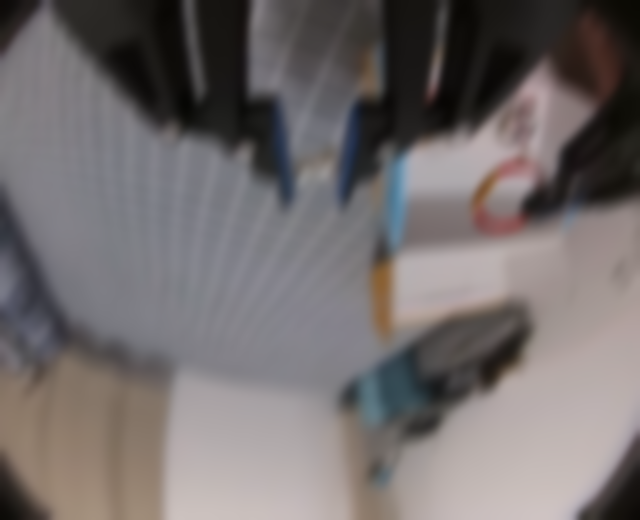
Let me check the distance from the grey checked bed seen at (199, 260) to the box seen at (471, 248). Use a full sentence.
The estimated distance from the box seen at (471, 248) to the grey checked bed seen at (199, 260) is 19.6 inches.

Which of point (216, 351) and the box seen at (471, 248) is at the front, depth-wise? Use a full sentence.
Of point (216, 351) and the box seen at (471, 248), the shallower in depth is the box seen at (471, 248).

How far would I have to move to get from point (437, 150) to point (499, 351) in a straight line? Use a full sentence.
In the real scene, point (437, 150) and point (499, 351) are separated by 29.6 inches, point to point.

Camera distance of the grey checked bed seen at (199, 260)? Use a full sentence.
The range from the camera to the grey checked bed seen at (199, 260) is 19.2 inches.

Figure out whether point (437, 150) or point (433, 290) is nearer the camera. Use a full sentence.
Looking at point (433, 290) and point (437, 150), what sits nearer the lens is point (437, 150).

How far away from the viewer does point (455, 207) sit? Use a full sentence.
The camera is separated from point (455, 207) by 12.8 inches.

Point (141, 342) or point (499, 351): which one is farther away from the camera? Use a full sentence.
Given point (141, 342) and point (499, 351), the farther one from the lens is point (141, 342).

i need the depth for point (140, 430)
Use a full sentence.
The photo places point (140, 430) at a depth of 24.2 inches.

